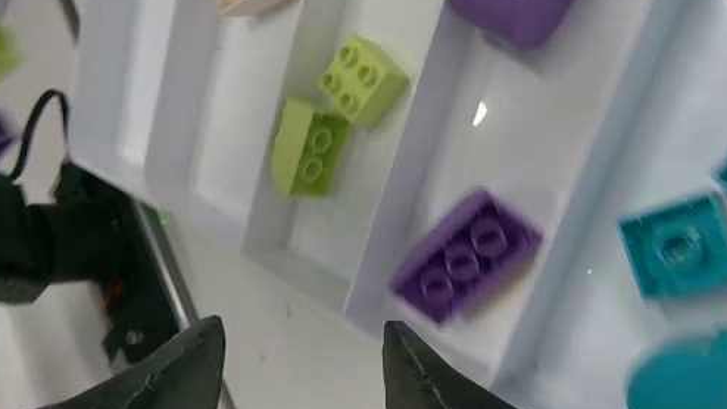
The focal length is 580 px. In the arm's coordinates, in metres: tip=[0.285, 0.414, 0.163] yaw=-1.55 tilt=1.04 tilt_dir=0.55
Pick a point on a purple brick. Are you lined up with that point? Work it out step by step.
Purple brick: at (473, 253)
Going straight down, the gripper lands at: (520, 293)
Error right in the picture ≈ -0.012 m
Error up in the picture ≈ 0.017 m
Picture right, in the arm's axes = (cos(yaw), sin(yaw)) = (cos(-1.55), sin(-1.55)) = (0.021, -1.000)
Picture up, in the arm's axes = (-sin(yaw), cos(yaw)) = (1.000, 0.021)
Move = error right · picture right + error up · picture up = -0.012 · (0.021, -1.000) + 0.017 · (1.000, 0.021) = (0.017, 0.012) m
New position = tip + move = (0.285, 0.414) + (0.017, 0.012) = (0.302, 0.426) m
Distance to move = √(0.017² + 0.012²) = 0.021 m
Lined up (within 0.02 m)? 0.021 ≥ 0.02, so no
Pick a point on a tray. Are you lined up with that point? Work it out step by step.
Tray: at (174, 114)
Going straight down, the gripper lands at: (520, 293)
Error right in the picture ≈ -0.225 m
Error up in the picture ≈ 0.106 m
Picture right, in the arm's axes = (cos(yaw), sin(yaw)) = (cos(-1.55), sin(-1.55)) = (0.021, -1.000)
Picture up, in the arm's axes = (-sin(yaw), cos(yaw)) = (1.000, 0.021)
Move = error right · picture right + error up · picture up = -0.225 · (0.021, -1.000) + 0.106 · (1.000, 0.021) = (0.101, 0.227) m
New position = tip + move = (0.285, 0.414) + (0.101, 0.227) = (0.386, 0.641) m
Distance to move = √(0.101² + 0.227²) = 0.248 m
Lined up (within 0.02 m)? 0.248 ≥ 0.02, so no
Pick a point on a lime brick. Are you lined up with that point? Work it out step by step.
Lime brick: at (312, 133)
Going straight down, the gripper lands at: (520, 293)
Error right in the picture ≈ -0.097 m
Error up in the picture ≈ 0.077 m
Picture right, in the arm's axes = (cos(yaw), sin(yaw)) = (cos(-1.55), sin(-1.55)) = (0.021, -1.000)
Picture up, in the arm's axes = (-sin(yaw), cos(yaw)) = (1.000, 0.021)
Move = error right · picture right + error up · picture up = -0.097 · (0.021, -1.000) + 0.077 · (1.000, 0.021) = (0.075, 0.099) m
New position = tip + move = (0.285, 0.414) + (0.075, 0.099) = (0.360, 0.513) m
Distance to move = √(0.075² + 0.099²) = 0.124 m
Lined up (within 0.02 m)? 0.124 ≥ 0.02, so no
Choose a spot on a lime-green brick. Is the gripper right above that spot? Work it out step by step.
Lime-green brick: at (364, 81)
Going straight down, the gripper lands at: (520, 293)
Error right in the picture ≈ -0.065 m
Error up in the picture ≈ 0.098 m
Picture right, in the arm's axes = (cos(yaw), sin(yaw)) = (cos(-1.55), sin(-1.55)) = (0.021, -1.000)
Picture up, in the arm's axes = (-sin(yaw), cos(yaw)) = (1.000, 0.021)
Move = error right · picture right + error up · picture up = -0.065 · (0.021, -1.000) + 0.098 · (1.000, 0.021) = (0.097, 0.067) m
New position = tip + move = (0.285, 0.414) + (0.097, 0.067) = (0.382, 0.481) m
Distance to move = √(0.097² + 0.067²) = 0.118 m
Lined up (within 0.02 m)? 0.118 ≥ 0.02, so no
